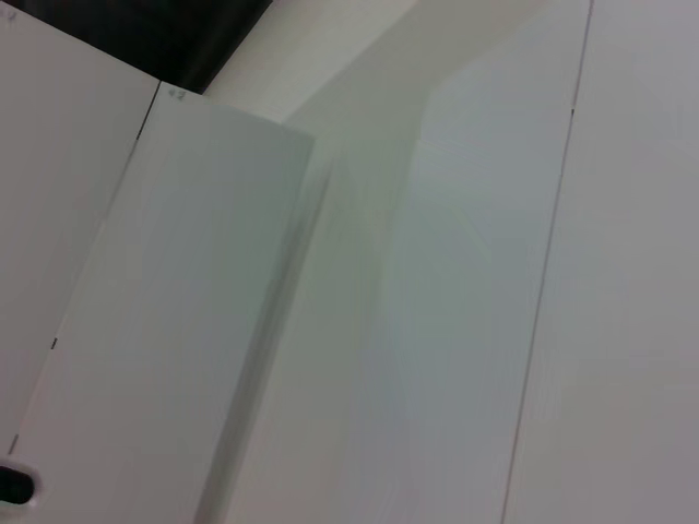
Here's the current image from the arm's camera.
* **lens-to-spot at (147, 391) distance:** 1.26 meters.
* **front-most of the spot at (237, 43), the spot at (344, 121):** The spot at (344, 121).
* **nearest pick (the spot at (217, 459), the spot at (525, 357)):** The spot at (525, 357).
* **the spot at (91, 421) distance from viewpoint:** 1.22 meters.
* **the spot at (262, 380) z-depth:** 1.33 meters.
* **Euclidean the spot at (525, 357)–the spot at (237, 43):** 2.09 meters.
